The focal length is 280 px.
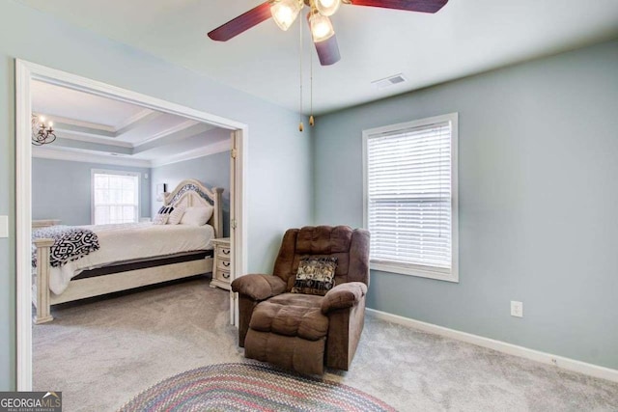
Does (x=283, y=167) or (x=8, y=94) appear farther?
(x=283, y=167)

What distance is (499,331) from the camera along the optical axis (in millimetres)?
2369

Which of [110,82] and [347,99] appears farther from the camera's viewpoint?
[347,99]

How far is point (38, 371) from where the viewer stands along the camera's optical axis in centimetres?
205

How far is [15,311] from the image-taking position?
1.58 m

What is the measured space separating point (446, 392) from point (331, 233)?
155 cm

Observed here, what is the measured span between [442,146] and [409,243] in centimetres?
103

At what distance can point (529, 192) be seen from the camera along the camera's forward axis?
225 cm

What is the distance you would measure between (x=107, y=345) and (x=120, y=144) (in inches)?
195

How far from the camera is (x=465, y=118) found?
2.54 meters

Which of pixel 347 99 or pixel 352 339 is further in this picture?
pixel 347 99

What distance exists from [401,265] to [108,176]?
23.3 feet

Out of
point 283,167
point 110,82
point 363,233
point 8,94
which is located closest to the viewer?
point 8,94

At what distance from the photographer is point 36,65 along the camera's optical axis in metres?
1.64

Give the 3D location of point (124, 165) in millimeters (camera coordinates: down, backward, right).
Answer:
(-1019, -6922, -4648)

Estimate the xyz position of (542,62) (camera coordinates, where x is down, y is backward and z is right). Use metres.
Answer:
(-1.14, -2.19, 1.85)

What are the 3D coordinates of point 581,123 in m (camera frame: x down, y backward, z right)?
(-0.62, -2.05, 2.03)

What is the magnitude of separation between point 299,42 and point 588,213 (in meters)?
2.46

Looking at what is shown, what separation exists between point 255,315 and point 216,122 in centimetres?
176

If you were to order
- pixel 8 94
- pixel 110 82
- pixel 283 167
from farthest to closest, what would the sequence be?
pixel 283 167, pixel 110 82, pixel 8 94

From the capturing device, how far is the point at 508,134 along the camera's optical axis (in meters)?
2.33

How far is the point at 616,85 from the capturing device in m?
1.94

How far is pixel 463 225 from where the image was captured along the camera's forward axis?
101 inches
